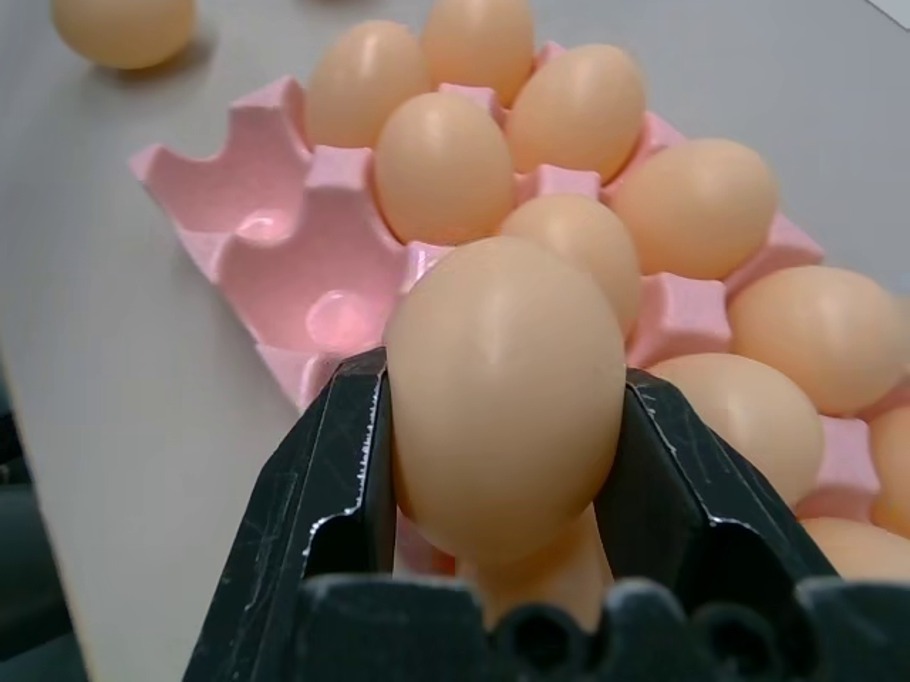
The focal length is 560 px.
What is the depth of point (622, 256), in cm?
12.8
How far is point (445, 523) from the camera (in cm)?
7.6
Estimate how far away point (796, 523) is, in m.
0.06
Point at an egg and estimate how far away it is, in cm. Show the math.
Location: (374, 67)
Opposite edges: (307, 139), (413, 36)
Apparent size = √((413 - 307)² + (139 - 36)²) = 148 px
True size ≈ 4.5 cm
Depth = focal length · true size / apparent size = 560 · 4.5 / 148 = 17.0 cm
